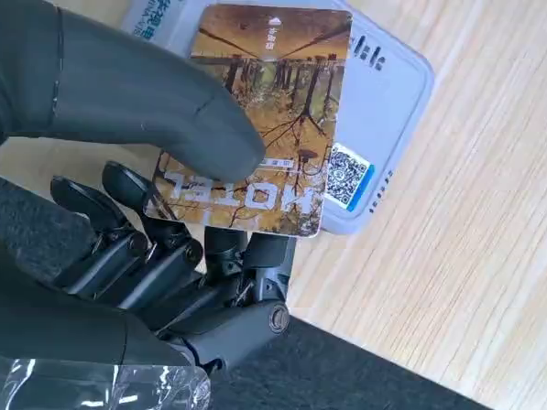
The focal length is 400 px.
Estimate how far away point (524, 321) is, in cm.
23.4
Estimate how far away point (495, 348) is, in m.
0.233
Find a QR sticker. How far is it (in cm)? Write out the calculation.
Position in the image: (345, 177)
Endpoints: (331, 198), (356, 155)
Span in the image = √((356 − 331)² + (198 − 155)²) = 50 px
Real span ≈ 2.1 cm
Depth = focal length × real span ÷ span in the image = 400 × 2.1 ÷ 50 = 16.8 cm
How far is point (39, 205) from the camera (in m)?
0.865
